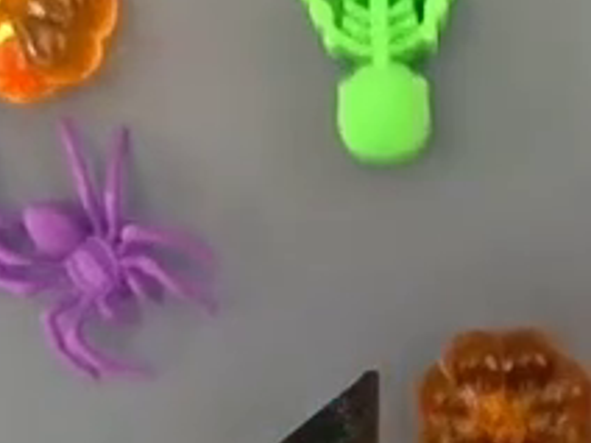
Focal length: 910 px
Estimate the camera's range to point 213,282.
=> ~4.8 in
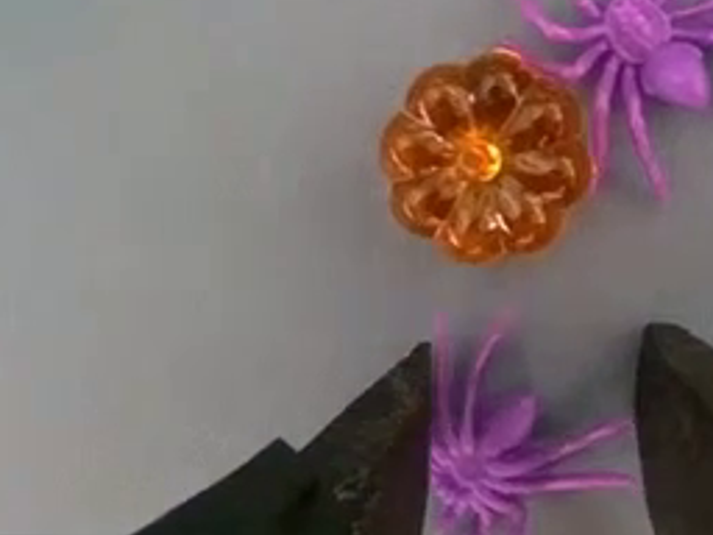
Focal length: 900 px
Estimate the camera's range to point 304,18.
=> ~3.7 in
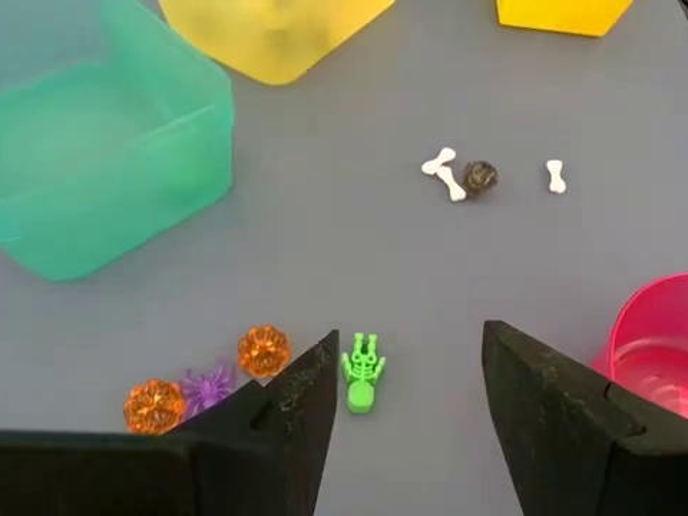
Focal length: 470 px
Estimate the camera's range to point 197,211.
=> ~10.2 in
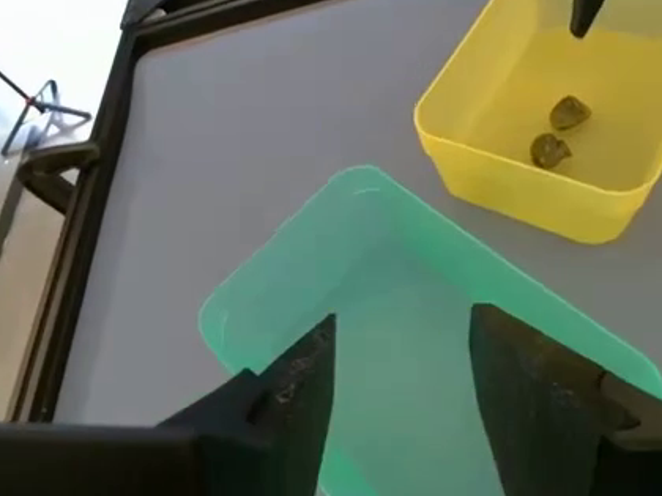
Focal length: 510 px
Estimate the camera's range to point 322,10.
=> ~17.9 in
